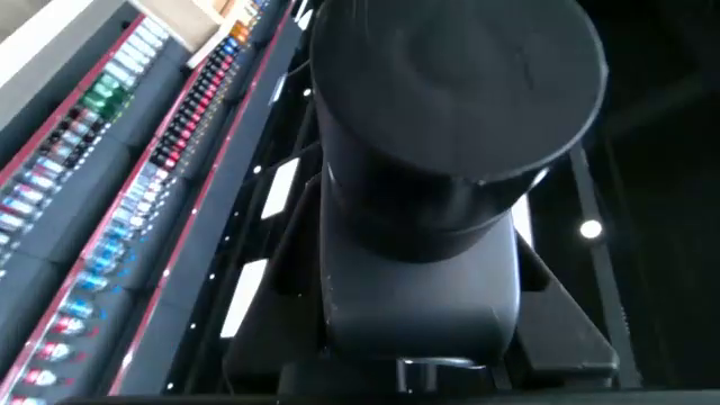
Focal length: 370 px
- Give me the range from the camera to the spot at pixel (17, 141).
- approximately 1900mm
